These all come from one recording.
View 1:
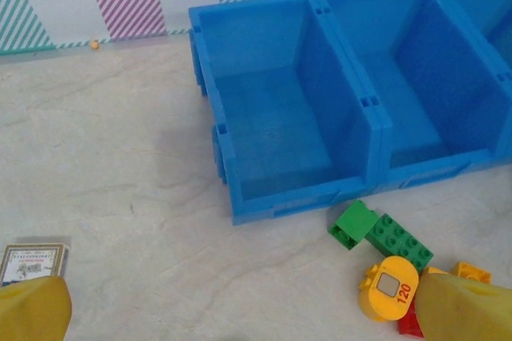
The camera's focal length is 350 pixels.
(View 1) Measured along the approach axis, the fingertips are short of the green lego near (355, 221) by 232 mm.
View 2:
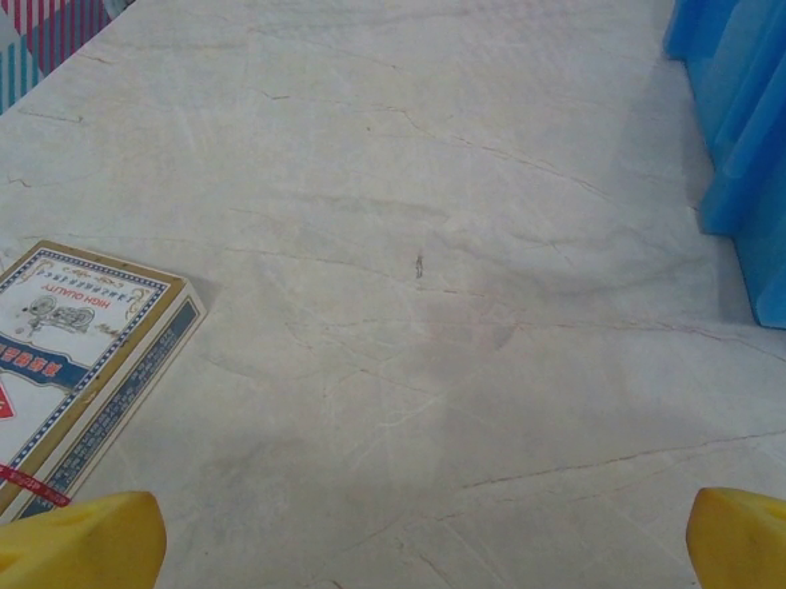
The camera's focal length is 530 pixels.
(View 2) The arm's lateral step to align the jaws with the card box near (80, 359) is 97 mm to the left.
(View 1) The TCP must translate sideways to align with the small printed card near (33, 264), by 211 mm to the left.
